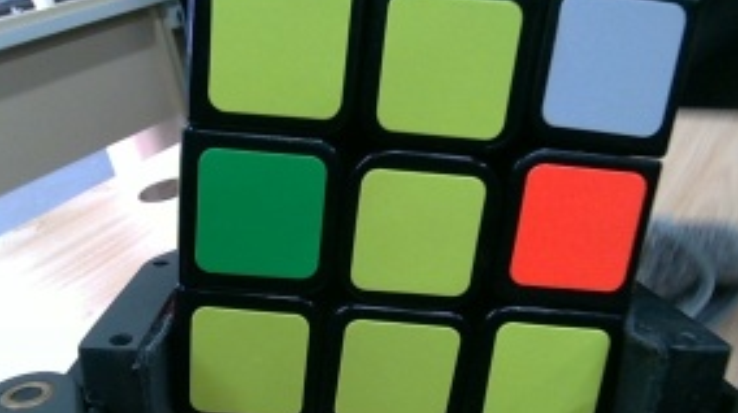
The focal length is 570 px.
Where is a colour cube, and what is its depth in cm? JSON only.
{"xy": [430, 105], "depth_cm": 7.2}
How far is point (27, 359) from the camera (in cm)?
31.6
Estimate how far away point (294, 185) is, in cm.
7.5
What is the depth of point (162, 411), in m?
0.078
